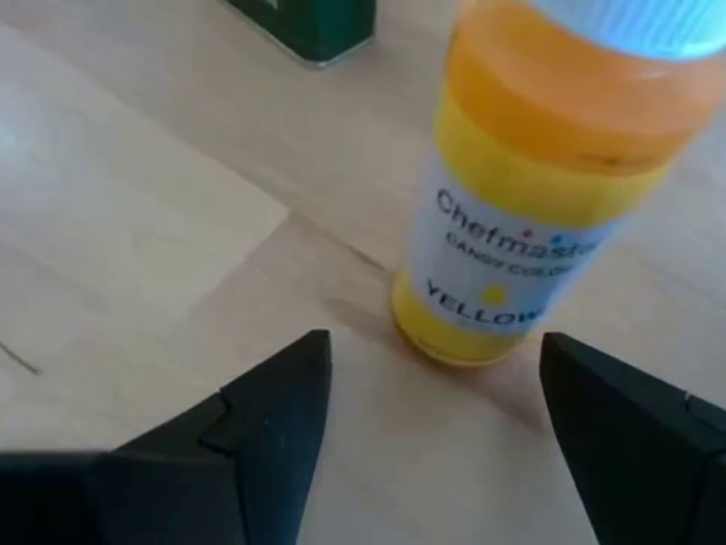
Tell me how far into the scene pixel (x=55, y=50) sits, measured from the camera. In millimetres, please. A rough figure will do. Spell it out.
Answer:
one hundred sixty-two millimetres
Tell me how far into the scene pixel (x=282, y=323) sits, measured from the camera. In millimetres, please. A rough figure will do. Spell it out.
Answer:
one hundred eighteen millimetres
Tell me how far into the scene pixel (x=537, y=341) sits, measured from the camera. In millimetres, please. A rough figure will do. Spell it out.
Answer:
one hundred nineteen millimetres
Tell me how far into the scene pixel (x=86, y=324) sits, measured from the camera. In millimetres, please. A rough figure will do. Spell it out.
Answer:
one hundred sixteen millimetres
Tell me how far into the scene pixel (x=448, y=427) sits, measured from the camera. In millimetres, please. A rough figure will do. Spell it out.
Answer:
one hundred seven millimetres
Tell me how far into the scene pixel (x=651, y=358) sits, measured from the camera. In millimetres, please. A rough figure will do. Spell it out.
Answer:
one hundred eighteen millimetres
I'd like the distance from the camera to pixel (x=309, y=205). In millimetres, please. A rough figure will do. Spell it out.
Answer:
one hundred thirty-six millimetres
